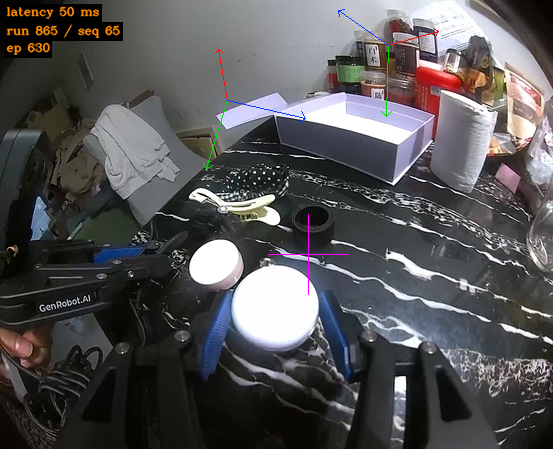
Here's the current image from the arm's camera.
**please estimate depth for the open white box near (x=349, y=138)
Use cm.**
25.0

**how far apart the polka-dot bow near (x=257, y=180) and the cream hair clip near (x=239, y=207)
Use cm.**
3.8

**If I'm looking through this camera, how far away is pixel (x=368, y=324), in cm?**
14.5

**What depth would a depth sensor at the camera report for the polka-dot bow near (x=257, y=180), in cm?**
23.1

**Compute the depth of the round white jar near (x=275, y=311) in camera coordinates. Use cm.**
10.3

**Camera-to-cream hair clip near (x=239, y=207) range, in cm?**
23.1

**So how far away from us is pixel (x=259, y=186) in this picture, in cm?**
23.9

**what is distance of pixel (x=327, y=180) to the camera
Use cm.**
27.3

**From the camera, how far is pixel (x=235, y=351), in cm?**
15.2

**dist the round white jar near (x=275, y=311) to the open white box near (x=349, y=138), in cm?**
24.7

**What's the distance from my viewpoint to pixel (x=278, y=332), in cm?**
9.9

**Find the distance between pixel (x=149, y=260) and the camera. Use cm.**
14.2

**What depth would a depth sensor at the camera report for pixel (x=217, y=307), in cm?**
9.7

